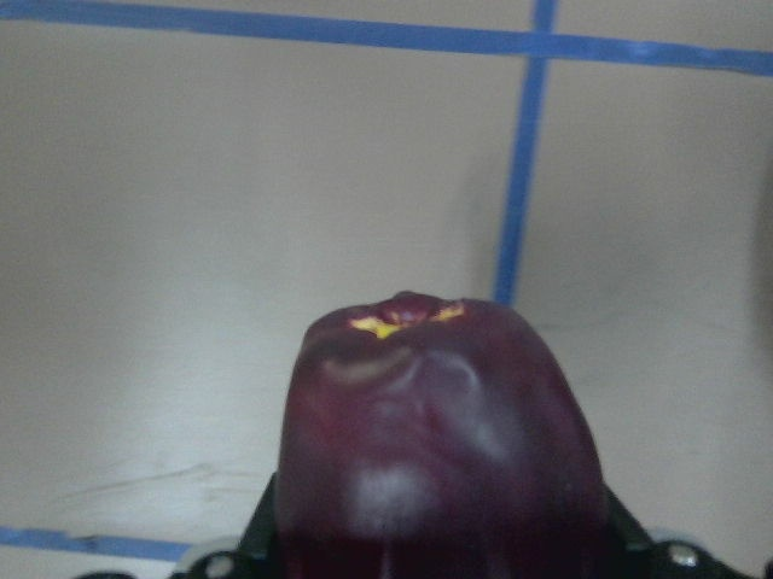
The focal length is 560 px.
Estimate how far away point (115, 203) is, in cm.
24.7
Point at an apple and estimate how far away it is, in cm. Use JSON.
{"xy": [439, 457], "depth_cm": 11.2}
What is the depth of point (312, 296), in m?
0.25
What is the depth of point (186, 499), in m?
0.26
